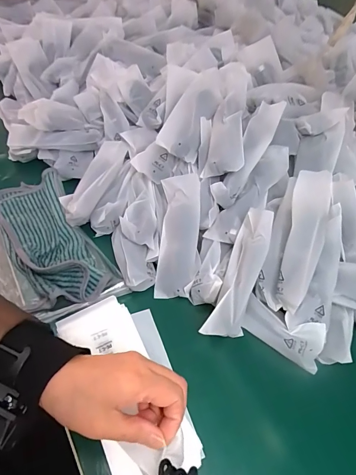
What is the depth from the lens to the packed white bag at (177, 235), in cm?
41.8
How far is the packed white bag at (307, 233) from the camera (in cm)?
36.5
